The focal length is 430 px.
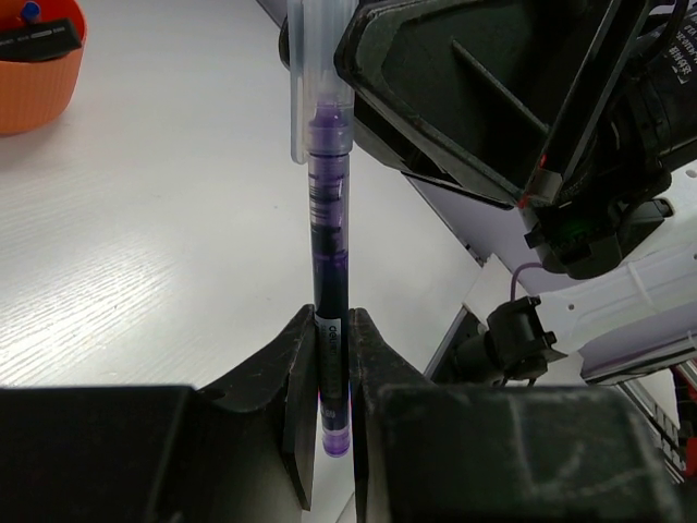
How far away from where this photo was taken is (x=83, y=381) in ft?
1.03

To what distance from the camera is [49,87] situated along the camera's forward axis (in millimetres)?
341

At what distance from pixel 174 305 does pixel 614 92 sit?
14.17 inches

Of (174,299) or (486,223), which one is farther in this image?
(486,223)

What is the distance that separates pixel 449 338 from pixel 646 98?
452mm

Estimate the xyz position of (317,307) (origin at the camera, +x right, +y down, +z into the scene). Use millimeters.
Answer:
(-9, 11, 118)

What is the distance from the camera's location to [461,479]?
0.098ft

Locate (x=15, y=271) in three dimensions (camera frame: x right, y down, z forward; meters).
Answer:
(-0.257, 0.003, 0.322)

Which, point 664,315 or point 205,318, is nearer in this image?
point 205,318

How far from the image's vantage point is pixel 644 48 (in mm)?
185

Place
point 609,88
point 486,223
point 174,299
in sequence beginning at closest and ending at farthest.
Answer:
1. point 609,88
2. point 174,299
3. point 486,223

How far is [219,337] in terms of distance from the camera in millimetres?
398

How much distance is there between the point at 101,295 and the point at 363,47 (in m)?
0.35

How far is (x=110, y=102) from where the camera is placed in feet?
1.48

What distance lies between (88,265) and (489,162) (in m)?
0.35

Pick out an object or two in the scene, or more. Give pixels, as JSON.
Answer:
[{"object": "dark purple clear-capped pen", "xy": [331, 252]}]

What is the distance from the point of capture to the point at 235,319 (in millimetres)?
417

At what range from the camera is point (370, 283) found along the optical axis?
1.852 feet
